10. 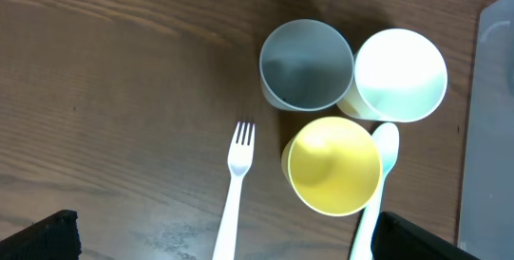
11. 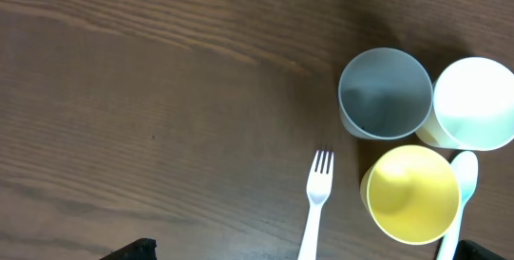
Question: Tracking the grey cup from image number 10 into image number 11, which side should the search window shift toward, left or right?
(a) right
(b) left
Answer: a

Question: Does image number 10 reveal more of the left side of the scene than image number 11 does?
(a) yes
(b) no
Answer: b

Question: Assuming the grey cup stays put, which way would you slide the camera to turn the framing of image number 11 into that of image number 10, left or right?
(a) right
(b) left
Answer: a

